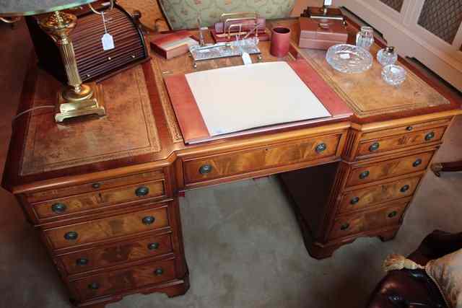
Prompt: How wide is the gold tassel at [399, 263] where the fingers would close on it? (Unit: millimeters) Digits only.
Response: 47

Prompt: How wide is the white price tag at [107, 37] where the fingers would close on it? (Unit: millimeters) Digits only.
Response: 38

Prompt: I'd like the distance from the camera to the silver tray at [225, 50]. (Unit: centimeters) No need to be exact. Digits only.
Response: 234

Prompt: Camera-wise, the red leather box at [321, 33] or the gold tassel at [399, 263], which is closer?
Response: gold tassel

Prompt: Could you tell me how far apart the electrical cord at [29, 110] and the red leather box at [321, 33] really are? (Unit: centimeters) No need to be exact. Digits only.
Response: 112

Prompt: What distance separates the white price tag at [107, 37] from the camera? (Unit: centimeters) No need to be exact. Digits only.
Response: 204

